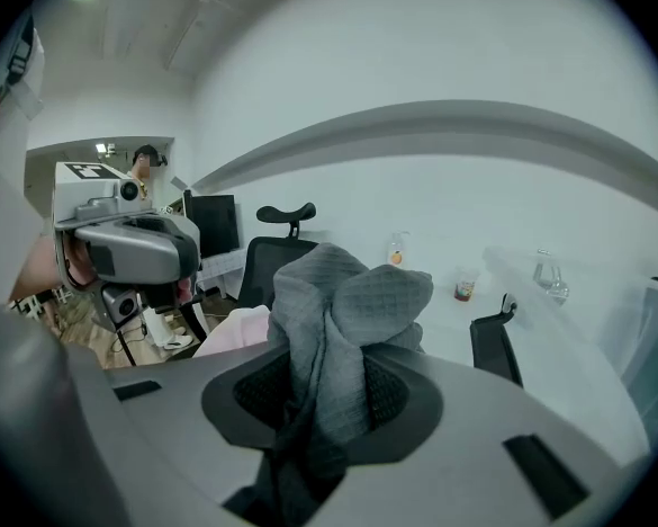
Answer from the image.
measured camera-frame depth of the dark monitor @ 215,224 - 1.20 metres
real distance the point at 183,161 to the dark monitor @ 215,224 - 1.23 metres
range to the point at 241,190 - 1.30 metres
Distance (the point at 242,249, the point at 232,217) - 0.30 metres
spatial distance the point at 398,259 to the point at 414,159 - 0.44 metres
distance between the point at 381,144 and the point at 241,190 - 1.20 metres
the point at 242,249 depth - 1.45 metres
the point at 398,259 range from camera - 0.71 metres
